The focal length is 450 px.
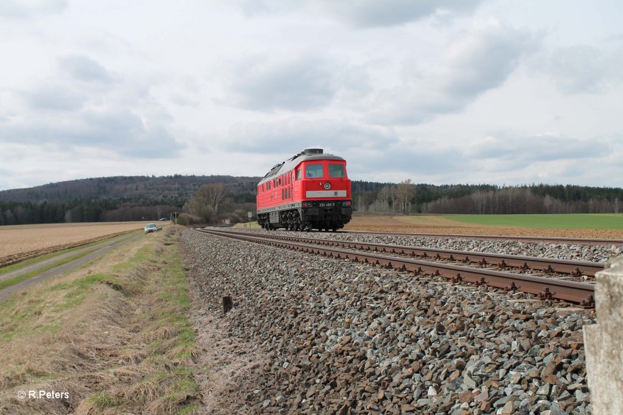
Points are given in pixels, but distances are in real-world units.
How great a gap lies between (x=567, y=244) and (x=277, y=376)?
9.25 meters

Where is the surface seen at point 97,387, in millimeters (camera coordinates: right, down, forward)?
(-2859, 2396, 6027)

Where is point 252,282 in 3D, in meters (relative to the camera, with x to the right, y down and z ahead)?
(-1.46, 1.86, 11.27)

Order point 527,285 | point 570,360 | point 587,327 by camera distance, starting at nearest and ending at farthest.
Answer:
point 587,327 → point 570,360 → point 527,285

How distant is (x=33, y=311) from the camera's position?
10641 millimetres

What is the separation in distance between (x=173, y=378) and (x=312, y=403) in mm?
2454

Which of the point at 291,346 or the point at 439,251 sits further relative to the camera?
the point at 439,251

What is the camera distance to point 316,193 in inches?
903

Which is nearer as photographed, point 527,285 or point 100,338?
point 527,285

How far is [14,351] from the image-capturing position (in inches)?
269

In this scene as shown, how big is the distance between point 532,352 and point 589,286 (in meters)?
1.92

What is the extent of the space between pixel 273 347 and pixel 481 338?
10.8 ft

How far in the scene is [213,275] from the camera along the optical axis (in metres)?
14.4

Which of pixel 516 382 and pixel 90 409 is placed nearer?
pixel 516 382

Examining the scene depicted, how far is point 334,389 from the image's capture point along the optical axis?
4.94 metres

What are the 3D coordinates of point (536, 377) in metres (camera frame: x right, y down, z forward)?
(1.82, 1.37, 3.65)

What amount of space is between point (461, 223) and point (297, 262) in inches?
1700

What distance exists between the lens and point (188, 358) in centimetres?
705

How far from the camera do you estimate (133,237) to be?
58281mm

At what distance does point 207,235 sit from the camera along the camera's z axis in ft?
112

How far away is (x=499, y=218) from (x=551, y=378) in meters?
61.6

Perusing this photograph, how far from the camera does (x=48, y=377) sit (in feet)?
19.6

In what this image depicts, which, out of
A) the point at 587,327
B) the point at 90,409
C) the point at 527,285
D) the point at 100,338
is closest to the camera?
the point at 587,327
